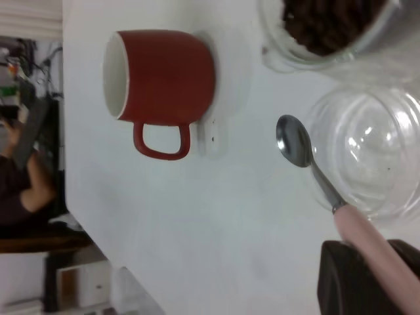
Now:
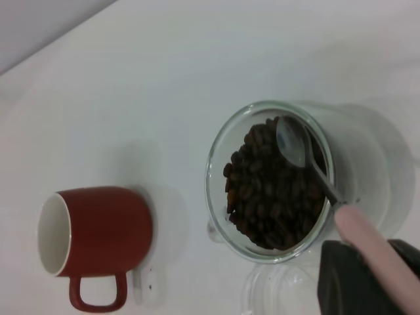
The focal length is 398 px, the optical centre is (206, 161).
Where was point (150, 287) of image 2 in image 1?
[213, 139]
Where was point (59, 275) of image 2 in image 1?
[121, 118]
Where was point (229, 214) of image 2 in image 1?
[284, 22]
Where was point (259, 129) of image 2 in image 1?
out of view
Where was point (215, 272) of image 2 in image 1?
[277, 118]
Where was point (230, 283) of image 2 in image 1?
hidden
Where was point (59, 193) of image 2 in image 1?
[119, 33]
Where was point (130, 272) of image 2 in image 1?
[194, 125]
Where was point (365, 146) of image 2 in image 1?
out of view
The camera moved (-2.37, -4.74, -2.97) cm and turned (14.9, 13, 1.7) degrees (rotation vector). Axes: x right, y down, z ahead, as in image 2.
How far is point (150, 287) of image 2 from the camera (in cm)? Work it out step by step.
Match in image 1: (213, 139)
Lens distortion: small
Corrected for the turn = (213, 139) rotated by (-14.9, -13, -1.7) degrees = (121, 246)
Parallax in y = 246 - 287 = -41 px
Pixels from centre = 246 - 161 = 85 px
Depth = (focal length * move down - pixels from centre * move ahead) / parallax = (398 * (-4.74) - 85 * (-2.97)) / (-41) = (-1886.52 - (-252.45)) / (-41) = -1634.07 / (-41) = 39.9 cm
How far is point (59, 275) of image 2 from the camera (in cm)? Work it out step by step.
Match in image 1: (121, 118)
Lens distortion: small
Corrected for the turn = (121, 118) rotated by (-14.9, -13, -1.7) degrees = (19, 228)
Parallax in y = 228 - 275 = -47 px
Pixels from centre = 228 - 161 = 67 px
Depth = (focal length * move down - pixels from centre * move ahead) / parallax = (398 * (-4.74) - 67 * (-2.97)) / (-47) = (-1886.52 - (-198.99)) / (-47) = -1687.53 / (-47) = 35.9 cm
